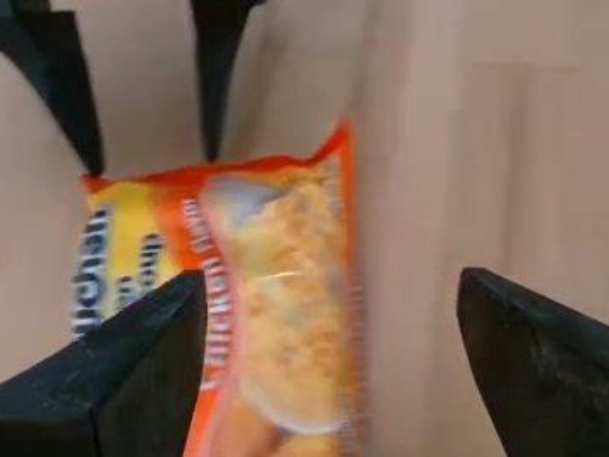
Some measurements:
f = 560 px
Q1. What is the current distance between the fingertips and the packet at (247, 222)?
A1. 10.1 cm

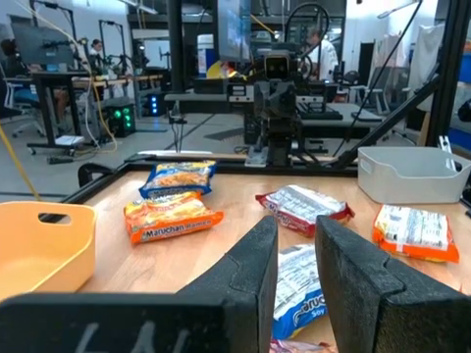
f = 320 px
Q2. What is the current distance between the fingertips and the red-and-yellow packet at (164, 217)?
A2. 40.0 cm

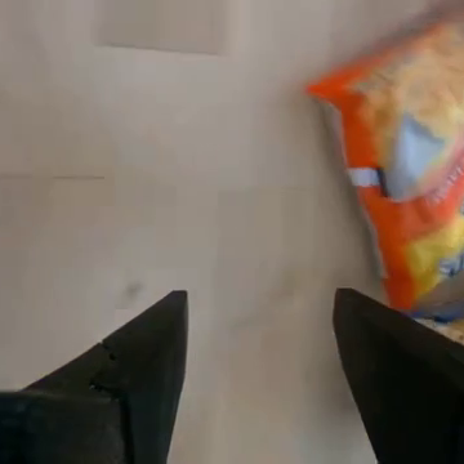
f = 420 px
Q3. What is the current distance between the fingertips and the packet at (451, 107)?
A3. 11.9 cm

